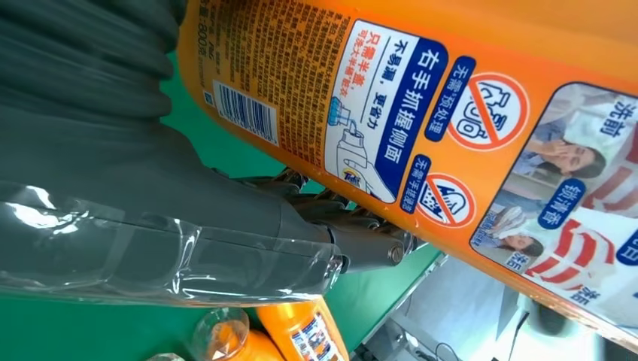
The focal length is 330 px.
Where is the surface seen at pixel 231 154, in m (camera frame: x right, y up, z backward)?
(-0.082, 0.029, -0.307)

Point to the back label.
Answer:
(391, 113)

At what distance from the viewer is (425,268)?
669mm

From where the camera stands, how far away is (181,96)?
26.2 cm

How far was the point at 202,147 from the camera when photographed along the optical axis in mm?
289

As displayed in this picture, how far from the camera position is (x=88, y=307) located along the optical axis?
28.7 cm

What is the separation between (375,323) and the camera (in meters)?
0.637

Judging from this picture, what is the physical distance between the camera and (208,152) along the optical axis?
29.4cm

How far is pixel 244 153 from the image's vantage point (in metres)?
0.316

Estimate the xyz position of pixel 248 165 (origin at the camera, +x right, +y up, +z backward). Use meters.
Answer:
(-0.069, 0.020, -0.322)

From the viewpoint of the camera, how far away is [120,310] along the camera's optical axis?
11.98 inches
